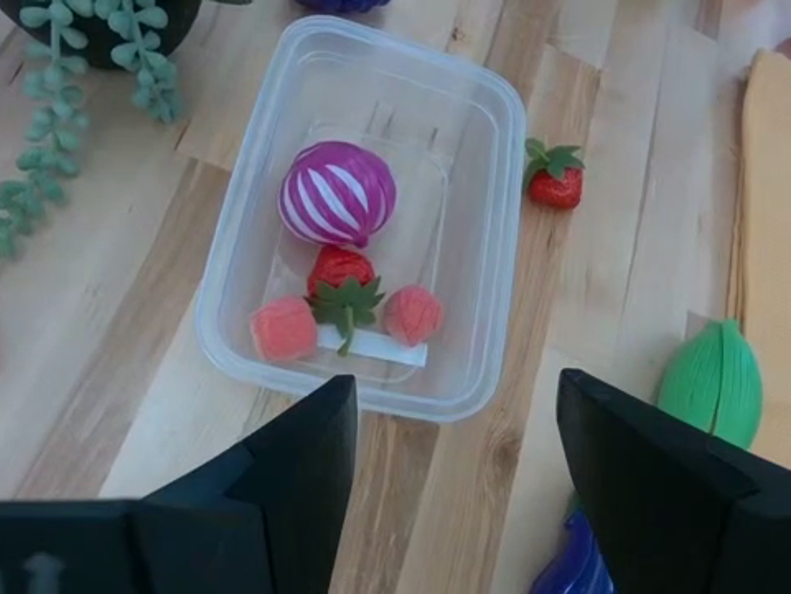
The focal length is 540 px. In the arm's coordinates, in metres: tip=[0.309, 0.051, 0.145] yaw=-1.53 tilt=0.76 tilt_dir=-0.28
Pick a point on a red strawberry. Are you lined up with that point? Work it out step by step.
Red strawberry: pixel (340, 264)
Where the gripper would land if lowered vertically: (338, 455)
Gap right in the image: about -0.008 m
Gap up in the image: about 0.078 m
Image right, in the arm's axes = (cos(yaw), sin(yaw)) = (cos(-1.53), sin(-1.53)) = (0.041, -0.999)
Image up, in the arm's axes = (-sin(yaw), cos(yaw)) = (0.999, 0.041)
Move = gap right * image right + gap up * image up = -0.008 * (0.041, -0.999) + 0.078 * (0.999, 0.041) = (0.078, 0.011) m
Goal = tip + move = (0.309, 0.051) + (0.078, 0.011) = (0.387, 0.062) m
Distance to move = sqrt(0.078^2 + 0.011^2) = 0.079 m
Lined up (within 0.02 m)? 0.079 >= 0.02, so no
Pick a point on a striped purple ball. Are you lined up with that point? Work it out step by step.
Striped purple ball: pixel (340, 188)
Where the gripper would land if lowered vertically: (338, 455)
Gap right in the image: about -0.013 m
Gap up in the image: about 0.104 m
Image right, in the arm's axes = (cos(yaw), sin(yaw)) = (cos(-1.53), sin(-1.53)) = (0.041, -0.999)
Image up, in the arm's axes = (-sin(yaw), cos(yaw)) = (0.999, 0.041)
Move = gap right * image right + gap up * image up = -0.013 * (0.041, -0.999) + 0.104 * (0.999, 0.041) = (0.103, 0.017) m
Goal = tip + move = (0.309, 0.051) + (0.103, 0.017) = (0.412, 0.068) m
Distance to move = sqrt(0.103^2 + 0.017^2) = 0.104 m
Lined up (within 0.02 m)? 0.104 >= 0.02, so no
